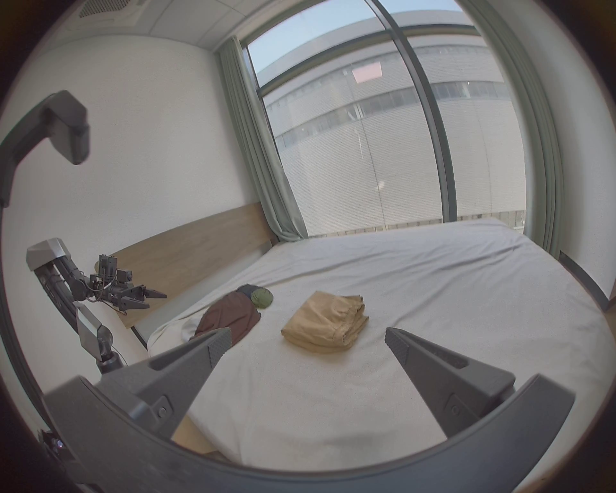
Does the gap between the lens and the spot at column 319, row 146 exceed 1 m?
yep
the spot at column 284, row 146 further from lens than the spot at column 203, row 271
yep
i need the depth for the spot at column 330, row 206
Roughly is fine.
1.5 m
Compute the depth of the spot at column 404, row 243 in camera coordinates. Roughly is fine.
0.9 m
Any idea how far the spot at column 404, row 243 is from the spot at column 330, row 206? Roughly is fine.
0.8 m
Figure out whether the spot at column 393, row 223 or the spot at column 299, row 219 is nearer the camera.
the spot at column 393, row 223
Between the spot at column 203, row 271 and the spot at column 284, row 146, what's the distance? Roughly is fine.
1.3 m
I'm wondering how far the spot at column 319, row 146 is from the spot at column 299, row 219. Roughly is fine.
0.7 m
